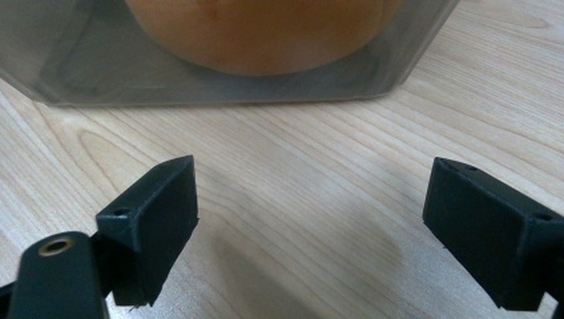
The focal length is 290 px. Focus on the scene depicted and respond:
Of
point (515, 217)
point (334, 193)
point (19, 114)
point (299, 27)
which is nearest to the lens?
point (515, 217)

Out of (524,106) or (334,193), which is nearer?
(334,193)

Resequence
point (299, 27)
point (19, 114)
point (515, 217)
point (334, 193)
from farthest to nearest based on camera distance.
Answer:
point (19, 114) → point (334, 193) → point (299, 27) → point (515, 217)

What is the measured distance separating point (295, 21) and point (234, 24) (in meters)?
0.021

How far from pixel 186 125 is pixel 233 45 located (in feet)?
0.165

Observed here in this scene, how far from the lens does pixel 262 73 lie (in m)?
0.121

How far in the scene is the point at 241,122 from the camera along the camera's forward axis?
0.459 ft

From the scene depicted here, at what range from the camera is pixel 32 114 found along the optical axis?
0.143 metres

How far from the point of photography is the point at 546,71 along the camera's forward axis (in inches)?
6.25

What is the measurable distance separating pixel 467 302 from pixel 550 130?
9.8 cm

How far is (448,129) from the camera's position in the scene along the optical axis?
0.455 ft

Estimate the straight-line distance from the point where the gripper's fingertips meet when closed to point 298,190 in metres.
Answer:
0.012

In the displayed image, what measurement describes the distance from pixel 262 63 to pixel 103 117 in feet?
0.284

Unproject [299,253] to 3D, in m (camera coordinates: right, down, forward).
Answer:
(0.007, 0.036, 0.110)

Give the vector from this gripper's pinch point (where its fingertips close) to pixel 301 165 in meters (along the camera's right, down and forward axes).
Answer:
(0.000, -0.004, 0.016)

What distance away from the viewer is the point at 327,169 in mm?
127

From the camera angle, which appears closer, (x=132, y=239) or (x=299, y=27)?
(x=132, y=239)

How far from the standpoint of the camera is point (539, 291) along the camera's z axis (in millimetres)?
61

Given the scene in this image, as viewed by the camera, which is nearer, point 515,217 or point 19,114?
point 515,217

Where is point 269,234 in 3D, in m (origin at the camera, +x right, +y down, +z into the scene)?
(-0.005, 0.030, 0.113)

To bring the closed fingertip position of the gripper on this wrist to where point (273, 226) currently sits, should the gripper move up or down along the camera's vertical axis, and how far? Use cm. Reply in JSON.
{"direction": "down", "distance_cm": 2.0}

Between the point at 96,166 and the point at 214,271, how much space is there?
0.073 meters

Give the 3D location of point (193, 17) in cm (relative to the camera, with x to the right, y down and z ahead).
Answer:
(-2.9, -4.6, 9.4)

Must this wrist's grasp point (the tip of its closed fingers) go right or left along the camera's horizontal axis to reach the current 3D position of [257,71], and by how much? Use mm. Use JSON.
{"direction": "left", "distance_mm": 19}

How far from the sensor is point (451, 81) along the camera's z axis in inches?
6.08

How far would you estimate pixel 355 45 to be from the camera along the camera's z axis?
0.358ft

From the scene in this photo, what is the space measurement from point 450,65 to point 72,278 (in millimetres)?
186
